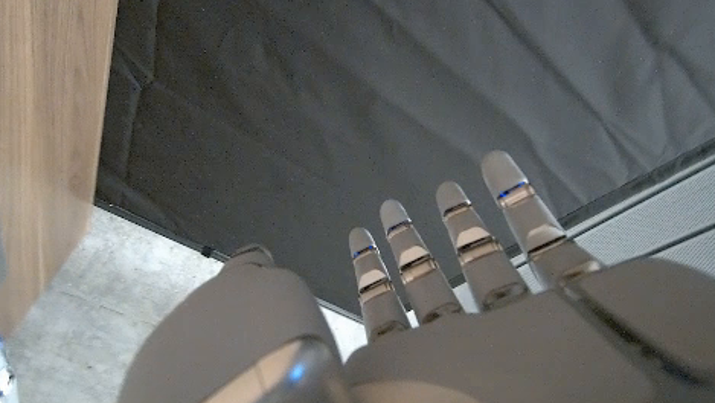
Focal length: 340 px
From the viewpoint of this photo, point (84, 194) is 26.9 in away.
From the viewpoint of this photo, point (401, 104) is 21.1 in away.
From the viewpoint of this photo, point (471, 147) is 22.8 in away.
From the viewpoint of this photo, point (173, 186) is 27.3 in away.
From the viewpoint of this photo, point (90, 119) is 22.1 in away.
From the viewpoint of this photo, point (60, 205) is 23.4 in away.
